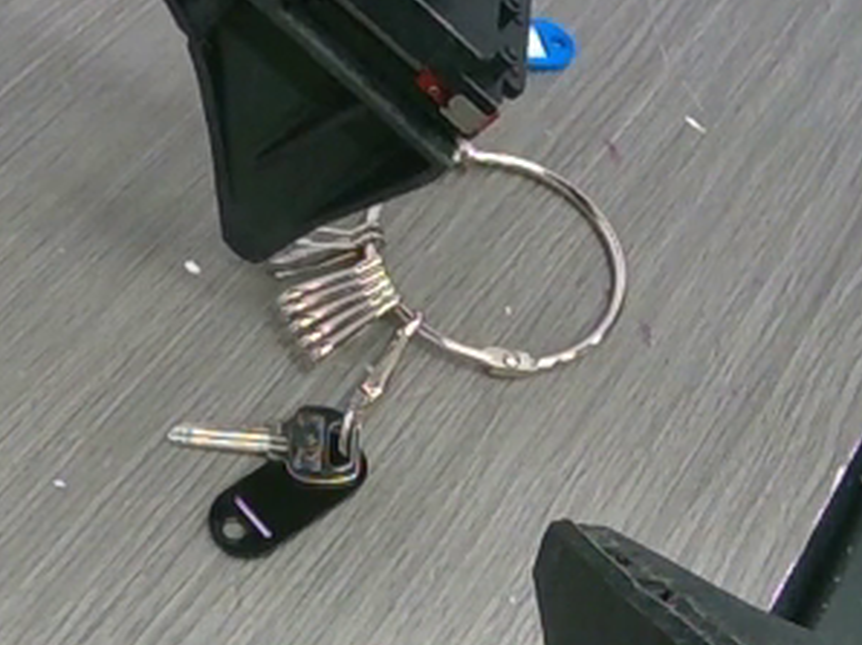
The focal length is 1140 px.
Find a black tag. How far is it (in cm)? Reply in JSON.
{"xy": [258, 513], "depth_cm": 30.3}
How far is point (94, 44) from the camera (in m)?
0.383
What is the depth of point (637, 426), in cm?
33.0
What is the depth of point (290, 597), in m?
0.295
